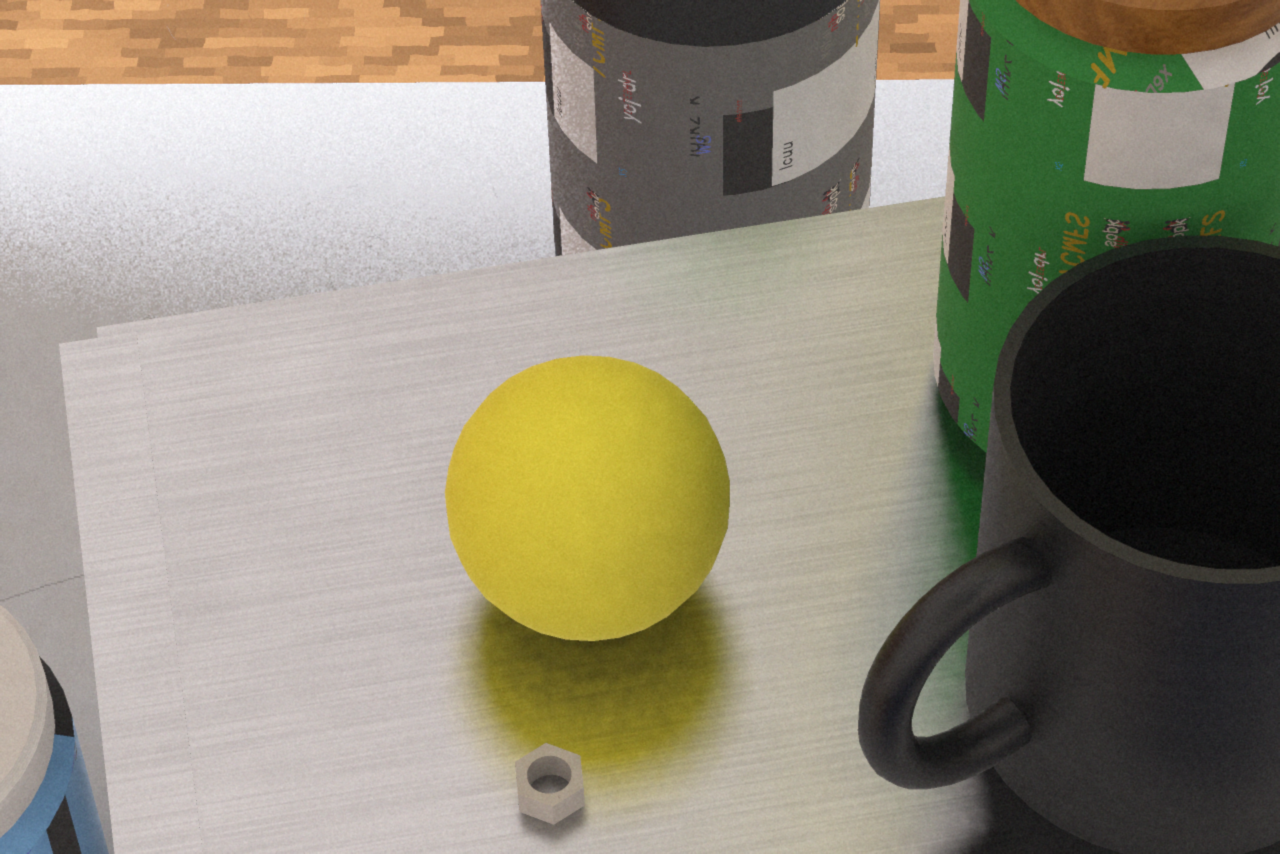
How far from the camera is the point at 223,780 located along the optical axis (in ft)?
2.190

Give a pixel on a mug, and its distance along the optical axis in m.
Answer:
[1090,621], 0.603 m

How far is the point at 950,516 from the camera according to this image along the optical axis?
70.5 cm

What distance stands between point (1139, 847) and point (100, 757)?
0.337 metres

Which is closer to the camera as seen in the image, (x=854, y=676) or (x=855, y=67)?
(x=854, y=676)

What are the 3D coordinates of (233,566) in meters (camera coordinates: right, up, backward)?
(-0.084, -0.029, -0.700)

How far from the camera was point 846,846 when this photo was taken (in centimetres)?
65.5

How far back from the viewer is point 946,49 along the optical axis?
1988 millimetres

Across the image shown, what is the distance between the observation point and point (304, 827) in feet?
2.167

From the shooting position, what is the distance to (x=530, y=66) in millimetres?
1986

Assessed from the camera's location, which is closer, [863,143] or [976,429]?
[976,429]

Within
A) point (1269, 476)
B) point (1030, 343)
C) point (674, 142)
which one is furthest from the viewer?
point (674, 142)

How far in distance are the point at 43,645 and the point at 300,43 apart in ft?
3.695

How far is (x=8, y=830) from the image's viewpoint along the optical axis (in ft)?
2.402

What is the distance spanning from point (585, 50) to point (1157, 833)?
291 mm

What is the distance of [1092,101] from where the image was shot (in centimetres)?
61.5

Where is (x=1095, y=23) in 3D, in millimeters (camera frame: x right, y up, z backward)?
(81, 72, -604)

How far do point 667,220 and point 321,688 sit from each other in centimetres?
24.0
